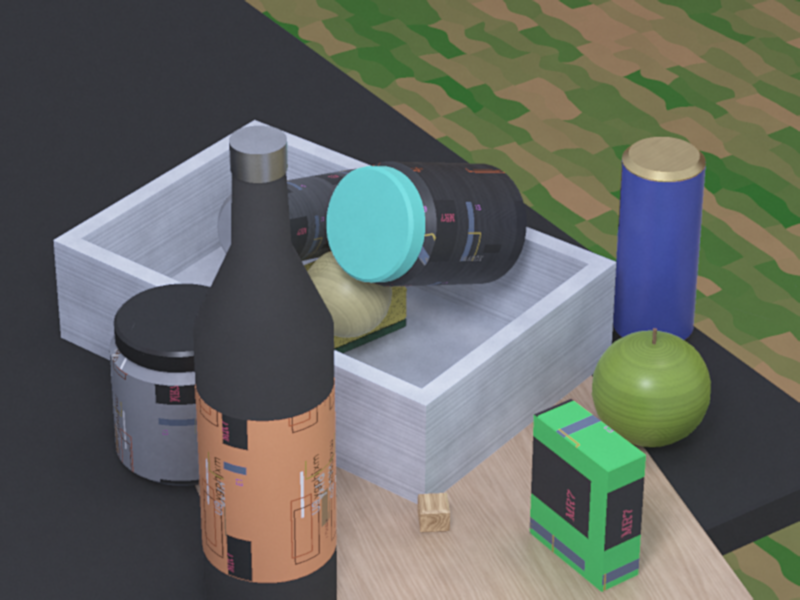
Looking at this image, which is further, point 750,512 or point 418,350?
point 418,350

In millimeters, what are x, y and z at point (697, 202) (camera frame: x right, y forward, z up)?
(189, 1722, 62)

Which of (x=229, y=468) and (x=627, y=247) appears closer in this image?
(x=229, y=468)

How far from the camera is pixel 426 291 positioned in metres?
1.826

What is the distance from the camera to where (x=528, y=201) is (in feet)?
12.195

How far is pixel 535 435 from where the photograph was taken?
1568mm

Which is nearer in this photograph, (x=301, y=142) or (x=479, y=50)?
(x=301, y=142)

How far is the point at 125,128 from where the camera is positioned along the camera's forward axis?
201.9cm

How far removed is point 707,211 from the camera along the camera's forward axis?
12.127 feet

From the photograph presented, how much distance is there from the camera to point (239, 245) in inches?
55.85

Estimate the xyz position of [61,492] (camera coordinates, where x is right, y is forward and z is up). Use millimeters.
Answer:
(-205, 1643, -117)

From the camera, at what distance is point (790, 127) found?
3.892 meters

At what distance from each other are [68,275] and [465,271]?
0.261 metres

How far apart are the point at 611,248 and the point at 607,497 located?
2.103m

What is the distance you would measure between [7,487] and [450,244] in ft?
1.009

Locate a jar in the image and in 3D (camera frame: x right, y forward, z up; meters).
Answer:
(426,223), at (0.016, 1.648, 0.046)

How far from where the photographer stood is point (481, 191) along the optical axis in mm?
1690

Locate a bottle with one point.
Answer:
(265,399)
